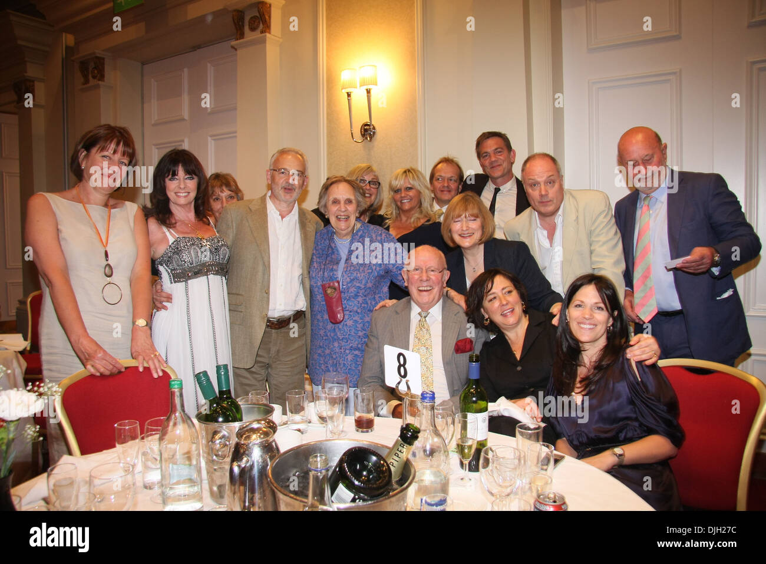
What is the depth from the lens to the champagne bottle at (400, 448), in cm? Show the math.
Edges: (416, 425), (392, 480)
Real span parallel to the image plane ≈ 13.7 cm
Apparent span = √((416 - 392)² + (480 - 425)²) = 60 px
Focal length ≈ 500 px
Depth = focal length × real span / apparent span = 500 × 13.7 / 60 = 114.2 cm
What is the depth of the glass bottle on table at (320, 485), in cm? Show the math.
Edges: (318, 453), (318, 510)
Real span parallel to the image plane ≈ 12.3 cm
Apparent span = 510 - 453 = 57 px
Depth = focal length × real span / apparent span = 500 × 12.3 / 57 = 107.9 cm
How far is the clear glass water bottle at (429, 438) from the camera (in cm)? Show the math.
Edges: (430, 392), (430, 469)
Real span parallel to the image plane ≈ 21.5 cm
Apparent span = 469 - 392 = 77 px
Depth = focal length × real span / apparent span = 500 × 21.5 / 77 = 139.6 cm
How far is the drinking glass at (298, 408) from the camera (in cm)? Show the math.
Edges: (296, 389), (297, 430)
Real span parallel to the image plane ≈ 14.9 cm
Apparent span = √((297 - 296)² + (430 - 389)²) = 41 px
Depth = focal length × real span / apparent span = 500 × 14.9 / 41 = 181.7 cm
